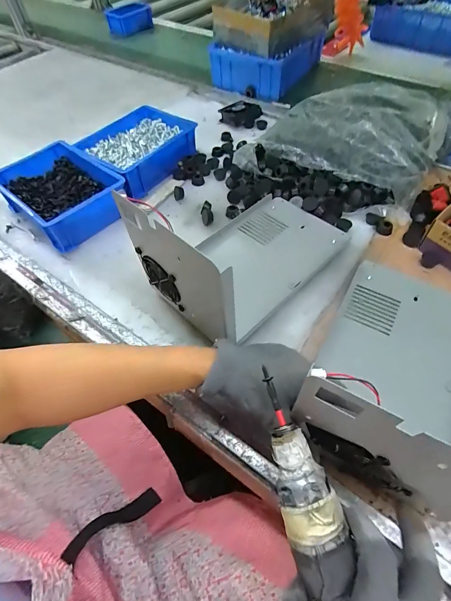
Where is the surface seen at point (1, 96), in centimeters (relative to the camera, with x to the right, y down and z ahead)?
(-59.6, -54.5, 87.4)

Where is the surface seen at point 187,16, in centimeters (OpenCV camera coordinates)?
(-17.6, -133.0, 151.6)

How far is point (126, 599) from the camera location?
0.34 metres

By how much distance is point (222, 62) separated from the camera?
0.81m

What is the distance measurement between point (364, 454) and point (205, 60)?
1186mm

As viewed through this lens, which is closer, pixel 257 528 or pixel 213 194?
pixel 257 528

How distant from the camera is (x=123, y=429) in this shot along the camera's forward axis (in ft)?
1.59

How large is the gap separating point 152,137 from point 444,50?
939mm

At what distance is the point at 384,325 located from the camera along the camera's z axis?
408mm

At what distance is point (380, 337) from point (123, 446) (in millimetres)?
382

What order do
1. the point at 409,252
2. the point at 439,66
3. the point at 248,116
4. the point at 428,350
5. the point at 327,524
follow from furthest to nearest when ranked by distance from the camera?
the point at 439,66 → the point at 248,116 → the point at 409,252 → the point at 428,350 → the point at 327,524

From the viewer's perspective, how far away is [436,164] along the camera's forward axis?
61.2 cm

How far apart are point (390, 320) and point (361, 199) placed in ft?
0.73

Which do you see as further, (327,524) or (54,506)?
(54,506)

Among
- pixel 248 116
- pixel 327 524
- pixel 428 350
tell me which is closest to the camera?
pixel 327 524

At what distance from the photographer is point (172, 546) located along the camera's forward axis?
1.292ft

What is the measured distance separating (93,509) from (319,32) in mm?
1112

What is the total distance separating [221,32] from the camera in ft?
2.55

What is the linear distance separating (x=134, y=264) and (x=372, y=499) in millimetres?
430

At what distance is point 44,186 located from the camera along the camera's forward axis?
22.90 inches

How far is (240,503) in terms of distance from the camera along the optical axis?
16.46 inches

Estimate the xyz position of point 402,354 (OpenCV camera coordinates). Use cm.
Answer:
(21.1, 6.5, 38.5)

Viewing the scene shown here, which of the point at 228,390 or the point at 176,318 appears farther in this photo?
the point at 176,318
